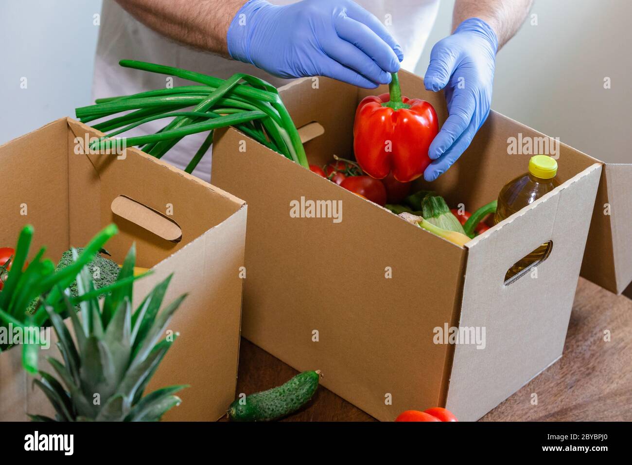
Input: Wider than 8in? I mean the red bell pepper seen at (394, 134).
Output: No
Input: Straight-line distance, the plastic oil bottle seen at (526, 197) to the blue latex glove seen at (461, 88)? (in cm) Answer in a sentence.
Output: The direct distance between the plastic oil bottle seen at (526, 197) and the blue latex glove seen at (461, 88) works out to 14.5cm.
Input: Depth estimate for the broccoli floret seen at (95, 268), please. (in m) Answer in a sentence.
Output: The broccoli floret seen at (95, 268) has a depth from the camera of 1.071m.
